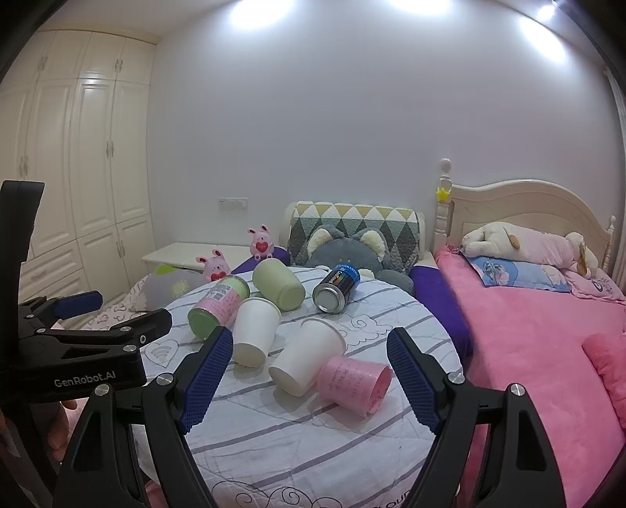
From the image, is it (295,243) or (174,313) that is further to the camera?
(295,243)

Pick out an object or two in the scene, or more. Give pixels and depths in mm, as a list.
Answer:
- pink cup [354,383]: 228 mm
- paper cup [307,361]: 264 mm
- bench [273,449]: 194 mm

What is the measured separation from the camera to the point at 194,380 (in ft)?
0.240

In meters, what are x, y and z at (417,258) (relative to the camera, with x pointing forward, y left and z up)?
(1.084, -0.521, 0.048)

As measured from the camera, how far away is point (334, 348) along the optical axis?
28.7 centimetres

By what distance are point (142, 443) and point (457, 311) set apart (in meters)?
0.841

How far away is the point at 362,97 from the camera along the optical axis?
3.392ft

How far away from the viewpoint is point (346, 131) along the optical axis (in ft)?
3.761

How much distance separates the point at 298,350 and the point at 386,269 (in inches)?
34.10

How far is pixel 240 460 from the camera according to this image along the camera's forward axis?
0.177 m

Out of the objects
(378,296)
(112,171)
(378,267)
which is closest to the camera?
(378,296)

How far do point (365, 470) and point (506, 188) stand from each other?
56.82 inches

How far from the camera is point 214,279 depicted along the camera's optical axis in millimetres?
775

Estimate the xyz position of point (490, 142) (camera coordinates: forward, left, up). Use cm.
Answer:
(91.2, -99.6, 69.5)

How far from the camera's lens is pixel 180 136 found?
140.9 cm

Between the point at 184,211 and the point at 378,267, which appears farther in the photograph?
the point at 184,211

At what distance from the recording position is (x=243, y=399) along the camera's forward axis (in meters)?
0.259

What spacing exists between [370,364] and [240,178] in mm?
1449
